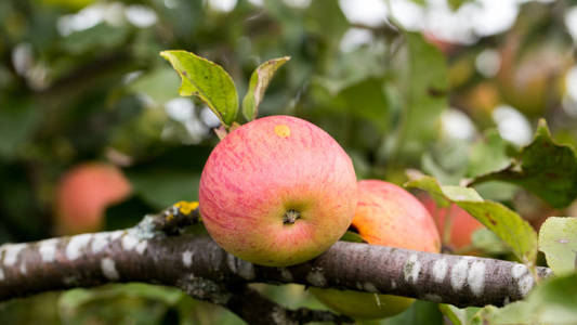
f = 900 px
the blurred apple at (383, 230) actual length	0.071 metres
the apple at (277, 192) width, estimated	0.072 metres
